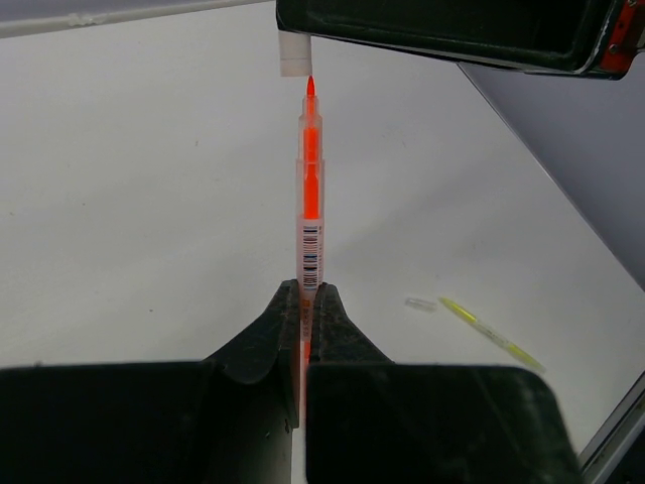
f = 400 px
Q1. Which of pixel (467,360) and pixel (556,30) is at the front, depth-wise?
A1. Pixel (556,30).

Q2. How far apart, point to point, are pixel (316,347) and pixel (28,180) (millimetres)?
A2. Looks like 398 mm.

Q3. Find the depth of pixel (516,25). Report lengths in millimetres.
A3. Maybe 101 mm.

Q4. How far away from the viewer does pixel (461,125) sit (millimetres)?
A4. 593 mm, roughly.

Q5. Say whether pixel (229,412) sits closer to the lens than pixel (316,347) does.
A5. Yes

Q6. What distance separates pixel (516,25) from pixel (467,360) (millimetres)?
A6. They're about 387 mm apart.

